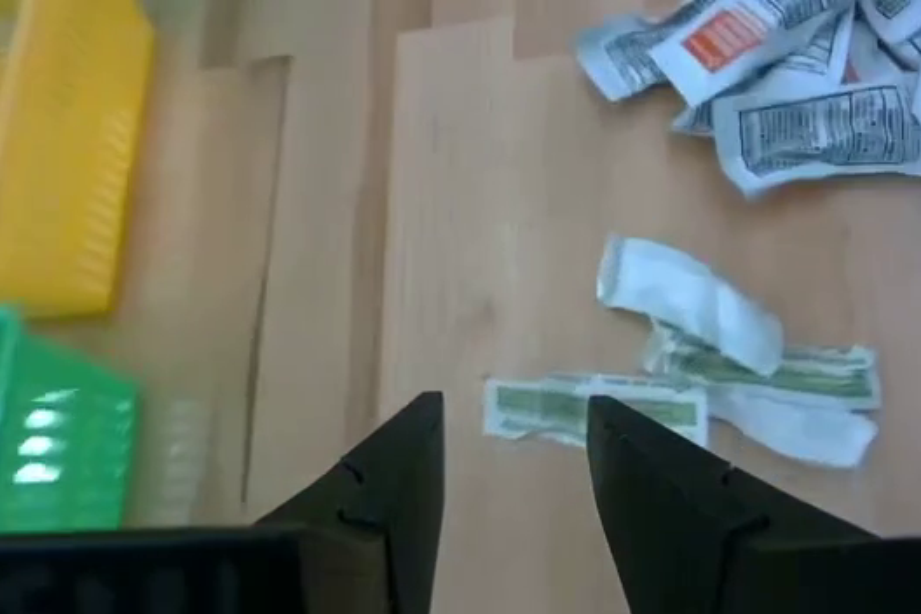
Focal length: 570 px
Prompt: what correction lines the end effector up with the yellow bin at (28, 68)? horizontal and vertical
Response: left by 14.5 cm, up by 6.9 cm

Prompt: Which way should I jog the tool to line it up with the small green bin at (20, 412), left or right?
Response: left

Prompt: Is the fingertip distance to the white paper packet at (845, 131) shorter than 24 cm?
Response: yes

Prompt: Please estimate the fingertips' distance from the long white packet at (656, 281).
Response: 6.9 cm

Prompt: Range to the yellow bin at (28, 68)?
Response: 17.0 cm

